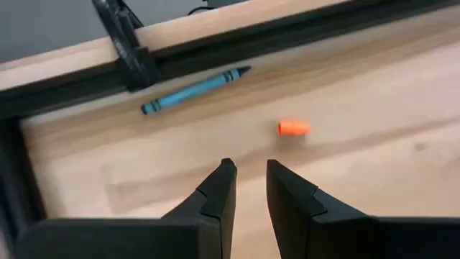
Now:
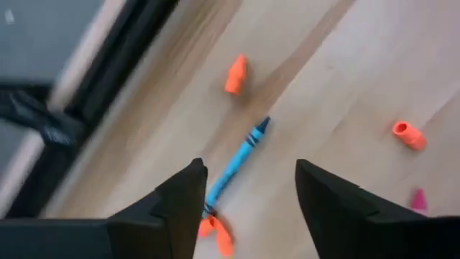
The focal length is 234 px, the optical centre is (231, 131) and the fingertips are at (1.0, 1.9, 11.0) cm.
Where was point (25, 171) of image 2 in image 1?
[68, 72]
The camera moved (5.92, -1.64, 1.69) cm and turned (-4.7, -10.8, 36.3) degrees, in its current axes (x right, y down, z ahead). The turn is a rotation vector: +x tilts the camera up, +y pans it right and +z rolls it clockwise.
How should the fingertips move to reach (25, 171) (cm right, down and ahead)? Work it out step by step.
In image 1: (68, 72)
Lens distortion: small
Corrected for the turn = (68, 72) rotated by (4.7, 10.8, -36.3) degrees = (115, 145)
Parallax in x = 115 - 25 = 90 px
Pixels from centre = 115 - 231 = -116 px
Depth = (focal length · move right - pixels from centre · move ahead) / parallax = (234 · 5.92 - (-116) · 1.69) / 90 = (1385.28 - (-196.04)) / 90 = 1581.32 / 90 = 17.6 cm
Right of the camera ≈ -15.7 cm
Down from the camera ≈ 3.1 cm
From the fingertips = (right, down, depth) - fingertips = (-15.7, 3.1, 17.6) - (1.0, 1.9, 11.0) = (-16.7, 1.2, 6.6) cm
Between the fingers? no
